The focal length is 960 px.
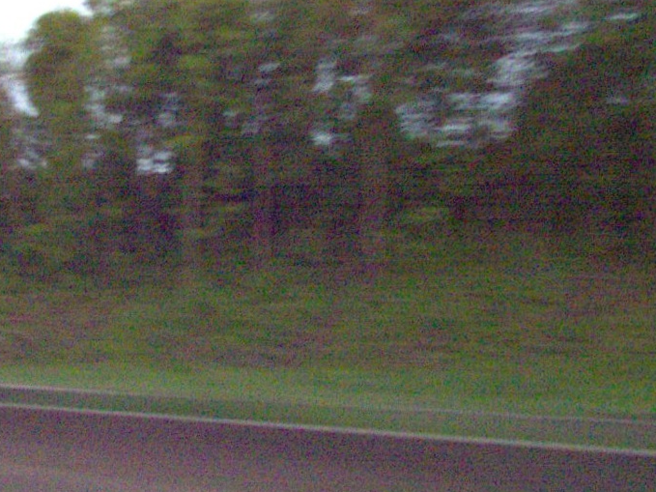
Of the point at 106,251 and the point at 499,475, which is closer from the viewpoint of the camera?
the point at 499,475

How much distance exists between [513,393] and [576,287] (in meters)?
30.1

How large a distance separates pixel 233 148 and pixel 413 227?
45.6 ft

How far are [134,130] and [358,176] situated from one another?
1745cm

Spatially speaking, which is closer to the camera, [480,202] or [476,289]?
[476,289]

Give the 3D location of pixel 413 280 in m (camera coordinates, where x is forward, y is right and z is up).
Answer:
(62.18, 5.00, -2.10)

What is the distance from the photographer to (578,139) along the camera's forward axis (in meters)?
60.1

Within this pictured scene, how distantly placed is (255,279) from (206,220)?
987 centimetres

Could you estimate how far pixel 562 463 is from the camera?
5379 mm

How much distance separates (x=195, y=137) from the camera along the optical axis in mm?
67220

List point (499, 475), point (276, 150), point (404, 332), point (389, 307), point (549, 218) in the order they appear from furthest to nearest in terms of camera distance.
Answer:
point (276, 150), point (549, 218), point (389, 307), point (404, 332), point (499, 475)

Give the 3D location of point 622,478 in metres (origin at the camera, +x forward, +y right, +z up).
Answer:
(5.22, 1.41, -1.13)

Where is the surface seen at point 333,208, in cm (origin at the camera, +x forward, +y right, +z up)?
(6562, 17, 241)

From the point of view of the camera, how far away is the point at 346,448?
19.4 ft

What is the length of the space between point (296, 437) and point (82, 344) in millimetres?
57457

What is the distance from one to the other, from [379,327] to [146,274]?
25.5 metres

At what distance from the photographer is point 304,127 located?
72203 mm

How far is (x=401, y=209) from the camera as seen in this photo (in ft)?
212

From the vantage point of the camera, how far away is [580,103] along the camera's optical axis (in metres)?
69.8

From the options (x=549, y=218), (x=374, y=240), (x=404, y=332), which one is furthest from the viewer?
(x=549, y=218)

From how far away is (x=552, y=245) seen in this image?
62653mm

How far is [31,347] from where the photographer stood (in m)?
60.0

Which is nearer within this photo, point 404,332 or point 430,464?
point 430,464
